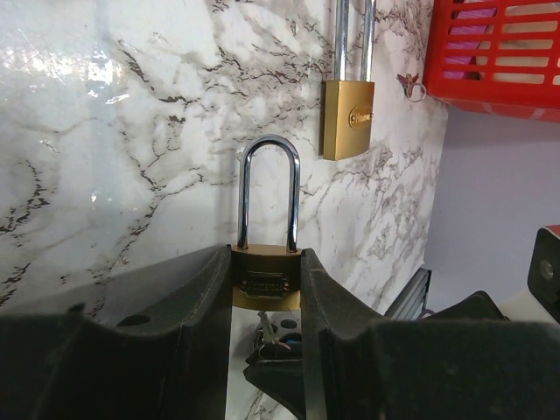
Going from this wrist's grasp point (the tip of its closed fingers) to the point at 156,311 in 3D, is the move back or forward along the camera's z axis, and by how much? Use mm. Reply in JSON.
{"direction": "back", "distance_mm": 70}

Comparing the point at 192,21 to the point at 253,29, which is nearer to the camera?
the point at 192,21

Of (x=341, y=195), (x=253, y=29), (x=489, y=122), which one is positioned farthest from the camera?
(x=489, y=122)

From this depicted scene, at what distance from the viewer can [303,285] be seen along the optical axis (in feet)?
0.33

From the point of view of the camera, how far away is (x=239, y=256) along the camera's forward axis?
13.6 cm

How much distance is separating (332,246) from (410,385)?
0.23 m

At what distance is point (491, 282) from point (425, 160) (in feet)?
1.00

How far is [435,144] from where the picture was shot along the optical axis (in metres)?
0.52

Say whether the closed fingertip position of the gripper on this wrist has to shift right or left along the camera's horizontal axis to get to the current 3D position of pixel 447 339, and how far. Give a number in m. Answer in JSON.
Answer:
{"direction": "right", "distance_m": 0.022}

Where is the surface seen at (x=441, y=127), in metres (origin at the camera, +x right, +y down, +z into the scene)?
(0.252, -0.137, 0.539)

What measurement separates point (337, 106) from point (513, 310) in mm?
144

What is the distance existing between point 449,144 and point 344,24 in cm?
51.0

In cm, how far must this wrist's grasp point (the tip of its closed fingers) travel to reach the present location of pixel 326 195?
9.4

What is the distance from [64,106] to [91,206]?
0.091 ft

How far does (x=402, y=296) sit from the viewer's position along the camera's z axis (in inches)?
20.96

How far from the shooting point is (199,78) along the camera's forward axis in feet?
0.40

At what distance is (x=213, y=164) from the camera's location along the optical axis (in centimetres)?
13.6

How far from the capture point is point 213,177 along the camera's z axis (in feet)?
0.45

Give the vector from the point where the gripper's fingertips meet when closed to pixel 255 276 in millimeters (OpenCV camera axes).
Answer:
(-5, 6, -12)

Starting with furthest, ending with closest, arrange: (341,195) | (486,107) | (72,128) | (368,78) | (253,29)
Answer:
1. (486,107)
2. (341,195)
3. (368,78)
4. (253,29)
5. (72,128)

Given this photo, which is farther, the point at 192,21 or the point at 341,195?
the point at 341,195

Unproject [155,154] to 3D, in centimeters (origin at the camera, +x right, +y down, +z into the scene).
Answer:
(-4.2, -2.0, 11.3)

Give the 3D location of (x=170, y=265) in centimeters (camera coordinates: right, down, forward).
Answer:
(-4.2, 1.9, 12.8)

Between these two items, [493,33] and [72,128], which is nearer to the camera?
[72,128]

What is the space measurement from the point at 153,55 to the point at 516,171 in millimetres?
638

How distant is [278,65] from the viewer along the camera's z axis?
159mm

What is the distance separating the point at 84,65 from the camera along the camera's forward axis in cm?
9.0
